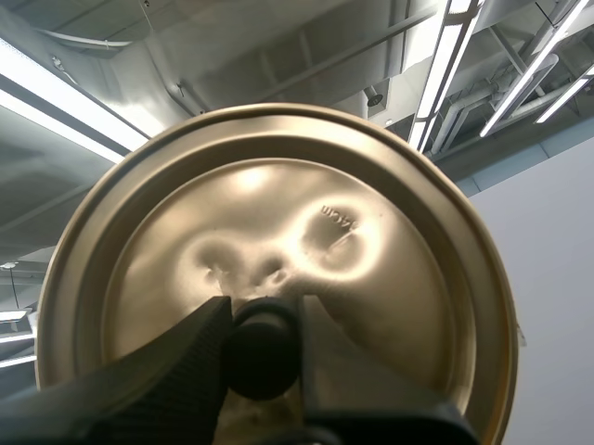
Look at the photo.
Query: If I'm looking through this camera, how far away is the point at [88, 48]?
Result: 1.55 metres
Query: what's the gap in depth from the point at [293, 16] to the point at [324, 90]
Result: 0.57 metres
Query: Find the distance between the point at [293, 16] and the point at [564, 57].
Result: 3.33 metres
